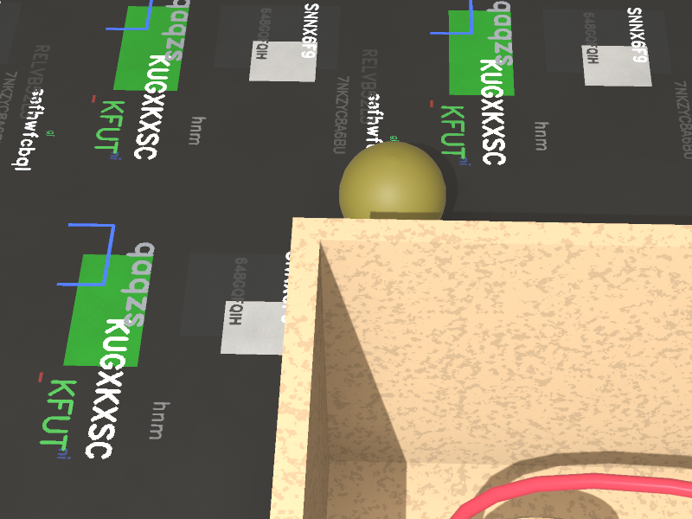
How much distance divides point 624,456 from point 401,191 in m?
0.175

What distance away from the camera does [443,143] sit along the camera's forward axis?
89.1 cm

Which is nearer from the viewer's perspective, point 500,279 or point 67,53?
point 500,279

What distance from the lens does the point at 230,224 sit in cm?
85.5

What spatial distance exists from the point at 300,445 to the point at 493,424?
0.182m

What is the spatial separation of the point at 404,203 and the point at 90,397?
0.187m

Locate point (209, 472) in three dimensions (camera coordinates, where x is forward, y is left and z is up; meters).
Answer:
(0.757, 0.066, -0.103)

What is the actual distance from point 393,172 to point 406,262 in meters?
0.173

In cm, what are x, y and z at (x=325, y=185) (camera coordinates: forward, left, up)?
(87.2, 1.1, 4.1)

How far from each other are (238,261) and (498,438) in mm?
185

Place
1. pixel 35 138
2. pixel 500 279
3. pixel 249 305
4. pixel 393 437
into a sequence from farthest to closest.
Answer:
pixel 35 138, pixel 249 305, pixel 393 437, pixel 500 279

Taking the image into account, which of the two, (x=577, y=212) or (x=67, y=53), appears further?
(x=67, y=53)

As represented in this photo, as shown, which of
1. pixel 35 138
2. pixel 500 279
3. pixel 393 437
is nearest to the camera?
pixel 500 279

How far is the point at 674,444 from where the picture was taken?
0.734m

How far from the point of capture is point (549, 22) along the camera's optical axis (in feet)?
3.125

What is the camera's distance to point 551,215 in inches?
33.69

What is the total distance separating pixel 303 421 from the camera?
1.878ft

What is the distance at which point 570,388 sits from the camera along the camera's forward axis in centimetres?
70.1

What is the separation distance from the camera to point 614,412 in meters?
0.715

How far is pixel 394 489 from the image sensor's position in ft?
2.447

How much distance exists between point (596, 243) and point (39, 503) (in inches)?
11.87

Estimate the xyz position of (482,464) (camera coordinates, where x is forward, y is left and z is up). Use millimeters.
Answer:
(754, -66, -99)

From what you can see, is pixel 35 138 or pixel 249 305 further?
pixel 35 138
